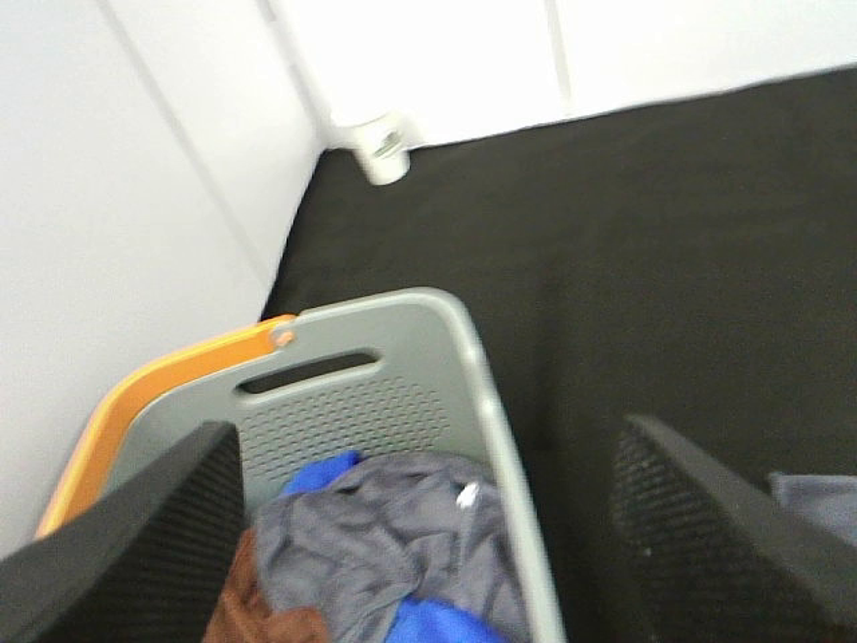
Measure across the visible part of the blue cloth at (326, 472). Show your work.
Real size: about 6.5 cm
Edge pixels: (286, 485), (360, 462)
Size in pixels = sqrt((360 - 286)^2 + (485 - 462)^2) = 77 px
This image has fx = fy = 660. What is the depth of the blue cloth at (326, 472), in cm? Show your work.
Depth = focal length * real size / size in pixels = 660 * 6.5 / 77 = 55.7 cm
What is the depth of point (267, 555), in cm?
46.7
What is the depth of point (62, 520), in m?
0.389
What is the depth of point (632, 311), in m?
0.651
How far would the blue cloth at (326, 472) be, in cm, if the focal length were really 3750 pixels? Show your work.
Depth = focal length * real size / size in pixels = 3750 * 6.5 / 77 = 316.6 cm
